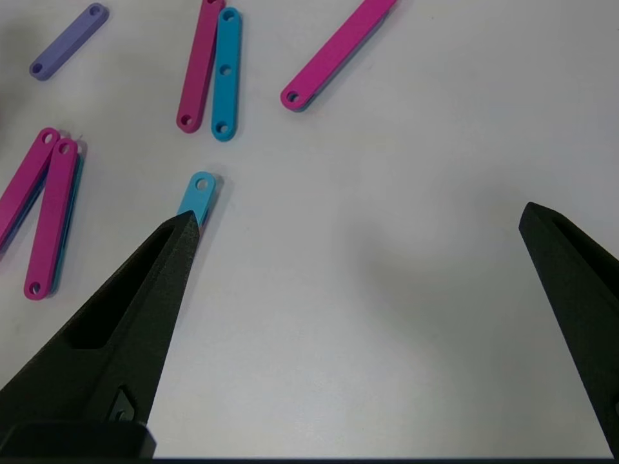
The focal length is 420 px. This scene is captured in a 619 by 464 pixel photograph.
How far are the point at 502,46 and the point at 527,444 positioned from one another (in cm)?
27.7

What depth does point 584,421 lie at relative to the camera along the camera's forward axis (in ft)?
0.792

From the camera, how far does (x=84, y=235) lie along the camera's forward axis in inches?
13.21

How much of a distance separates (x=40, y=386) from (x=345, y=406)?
0.227 metres

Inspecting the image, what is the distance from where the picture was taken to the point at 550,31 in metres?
0.307

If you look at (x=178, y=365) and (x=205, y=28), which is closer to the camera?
(x=178, y=365)

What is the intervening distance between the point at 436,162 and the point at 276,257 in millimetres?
134

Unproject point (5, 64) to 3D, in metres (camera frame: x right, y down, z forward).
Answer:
(-0.276, -0.152, 0.393)

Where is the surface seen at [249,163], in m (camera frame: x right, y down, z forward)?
(-0.045, -0.052, 0.325)

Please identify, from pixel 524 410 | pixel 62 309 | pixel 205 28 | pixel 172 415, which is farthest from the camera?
pixel 205 28

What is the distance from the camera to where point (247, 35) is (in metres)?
0.353

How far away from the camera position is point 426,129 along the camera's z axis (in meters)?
0.306

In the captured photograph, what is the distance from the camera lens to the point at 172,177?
334 mm

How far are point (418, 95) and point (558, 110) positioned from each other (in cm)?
9.9

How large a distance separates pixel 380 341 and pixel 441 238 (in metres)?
0.081

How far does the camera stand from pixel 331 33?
0.339 meters

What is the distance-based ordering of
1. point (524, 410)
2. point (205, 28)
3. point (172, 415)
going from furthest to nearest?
point (205, 28), point (172, 415), point (524, 410)

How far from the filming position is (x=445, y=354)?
0.265m

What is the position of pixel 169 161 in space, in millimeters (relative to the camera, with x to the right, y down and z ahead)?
(-110, -56, 338)

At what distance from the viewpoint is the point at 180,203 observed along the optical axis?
0.328m

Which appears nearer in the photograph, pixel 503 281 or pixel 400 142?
pixel 503 281

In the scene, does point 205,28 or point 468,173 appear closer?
point 468,173
